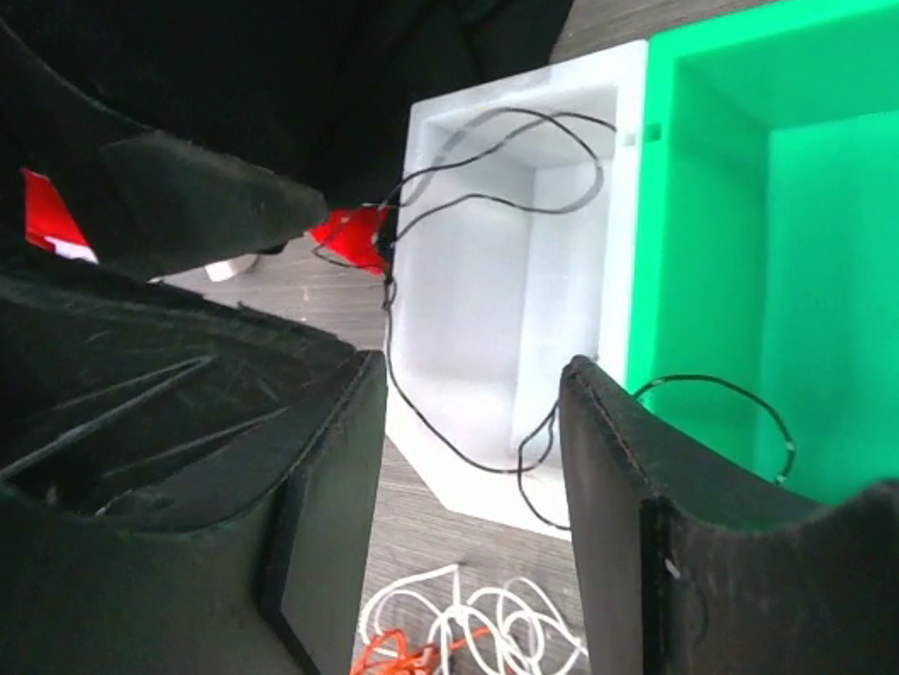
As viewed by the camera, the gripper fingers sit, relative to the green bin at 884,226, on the left.
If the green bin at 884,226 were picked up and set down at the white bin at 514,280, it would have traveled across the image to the left.
